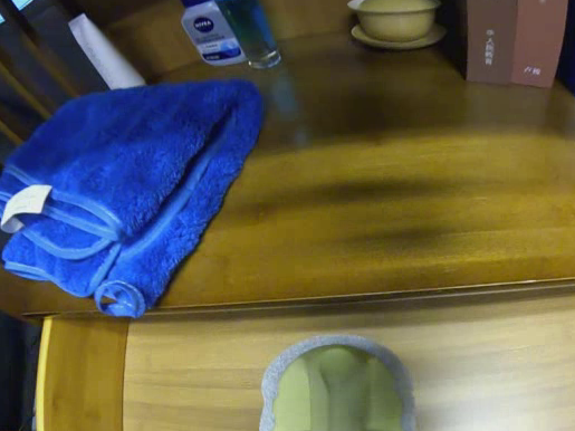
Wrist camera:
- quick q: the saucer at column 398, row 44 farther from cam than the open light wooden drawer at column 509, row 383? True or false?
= True.
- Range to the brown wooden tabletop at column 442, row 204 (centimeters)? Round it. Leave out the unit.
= 18
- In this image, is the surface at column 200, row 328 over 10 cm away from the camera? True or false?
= True.
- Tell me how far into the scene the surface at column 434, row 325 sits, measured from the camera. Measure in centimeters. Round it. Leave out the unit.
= 24
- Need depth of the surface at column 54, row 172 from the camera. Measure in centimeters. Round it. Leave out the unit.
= 21
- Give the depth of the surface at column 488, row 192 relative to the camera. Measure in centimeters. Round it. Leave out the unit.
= 18
